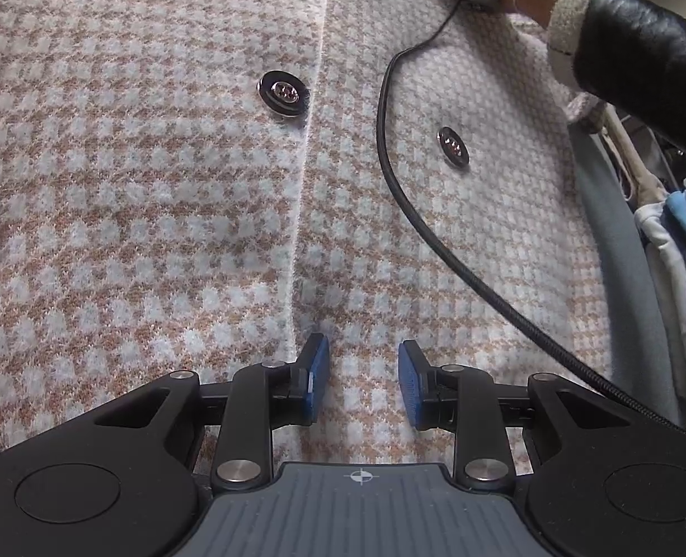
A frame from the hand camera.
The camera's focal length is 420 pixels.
Which object has the greater depth, the dark button at [283, 95] or the thick knitted coat at [137, 163]? Reply in plain English. -> Of the two, the dark button at [283, 95] and the thick knitted coat at [137, 163], the farther is the dark button.
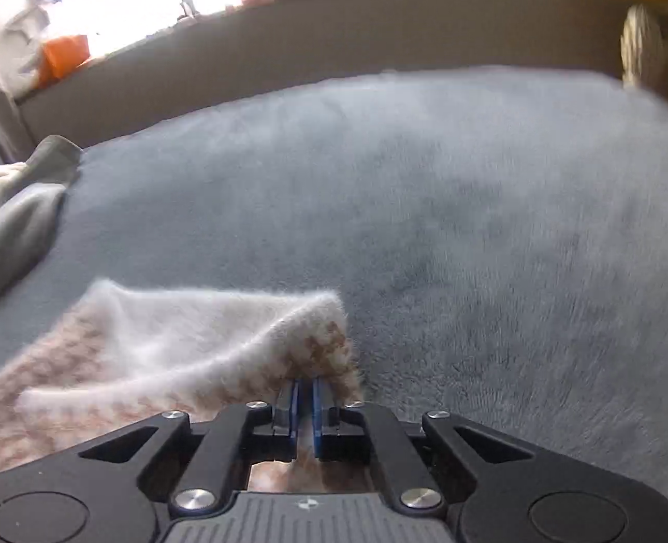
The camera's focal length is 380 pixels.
Which object has the greater depth, the grey-blue blanket at [493, 209] or the point at [248, 18]? Reply in plain English. -> Of the two, the grey-blue blanket at [493, 209] and the point at [248, 18], the farther is the point at [248, 18].
